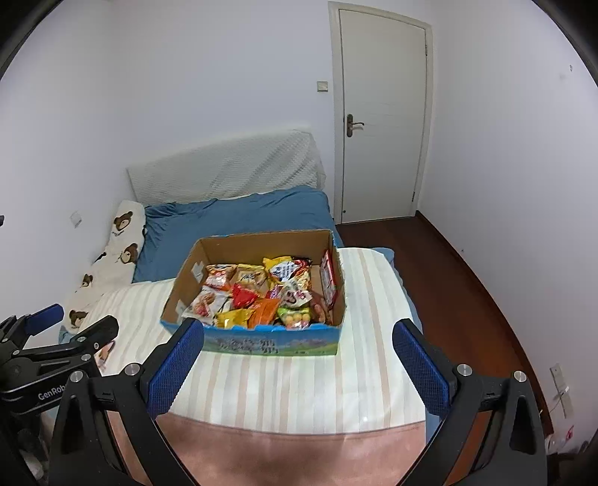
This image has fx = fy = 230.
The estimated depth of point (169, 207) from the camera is 1.60 m.
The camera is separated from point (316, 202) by 1.55 m.
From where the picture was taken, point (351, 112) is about 1.52 m away.
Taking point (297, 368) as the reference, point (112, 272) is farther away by 0.63 m.
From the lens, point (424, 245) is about 1.89 m away.
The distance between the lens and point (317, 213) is 1.45 m.
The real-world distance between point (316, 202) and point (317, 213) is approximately 0.14 m.
